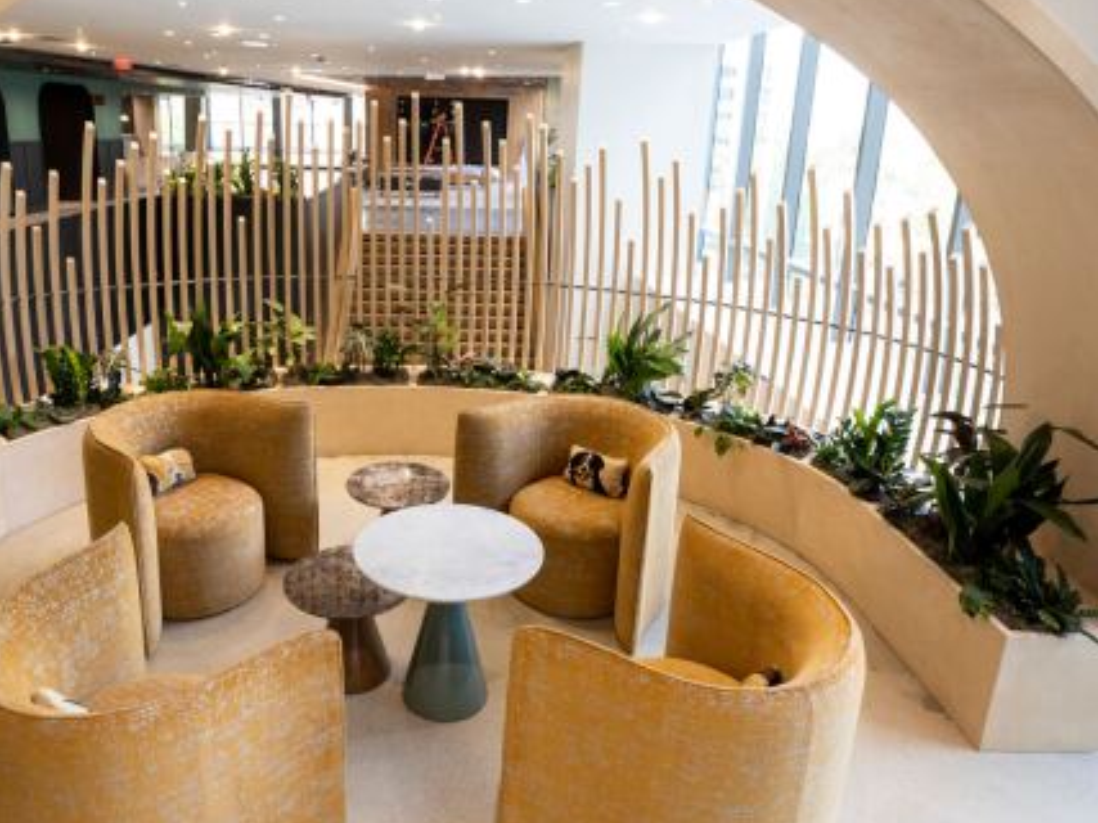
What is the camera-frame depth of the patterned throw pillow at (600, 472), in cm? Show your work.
Opposite edges: (565, 464), (628, 482)
Real size across the line of sight ~ 32.4 cm
Apparent size = sqrt((628 - 565)**2 + (482 - 464)**2) = 66 px
Focal length ~ 850 px
Depth = focal length * real size / apparent size = 850 * 32.4 / 66 = 417.3 cm
